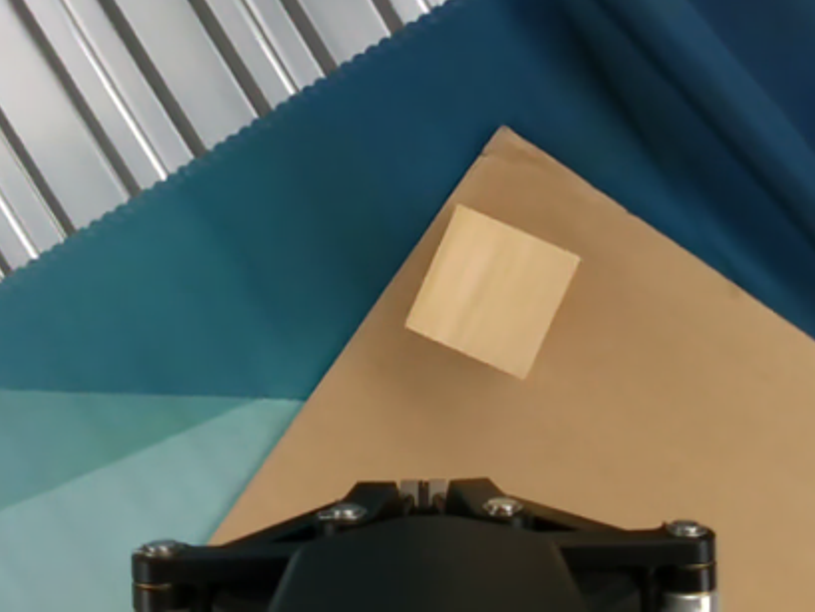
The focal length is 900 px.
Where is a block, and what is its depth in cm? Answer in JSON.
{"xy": [499, 274], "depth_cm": 39.8}
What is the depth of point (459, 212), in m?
0.397
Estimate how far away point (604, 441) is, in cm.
46.1
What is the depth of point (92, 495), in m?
0.477
